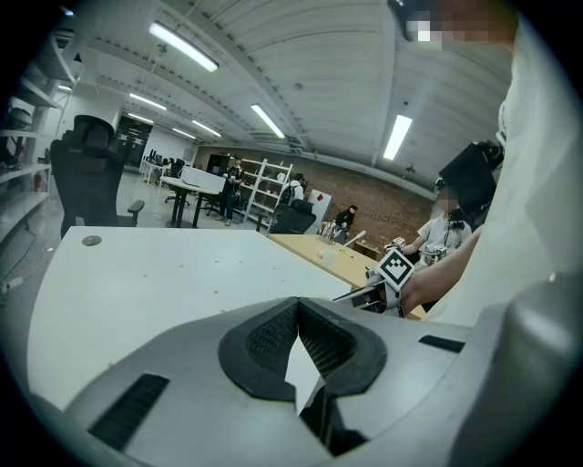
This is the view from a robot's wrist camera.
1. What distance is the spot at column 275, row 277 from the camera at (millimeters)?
Its depth is about 407mm.
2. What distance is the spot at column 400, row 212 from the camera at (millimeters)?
I'd estimate 3065mm.
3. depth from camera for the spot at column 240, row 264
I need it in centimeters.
About 39.6cm from the camera.
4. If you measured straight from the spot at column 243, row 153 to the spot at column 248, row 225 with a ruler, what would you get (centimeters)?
289.9cm or so.
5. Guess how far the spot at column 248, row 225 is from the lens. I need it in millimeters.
Maybe 3649mm.
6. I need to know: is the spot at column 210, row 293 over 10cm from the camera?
yes
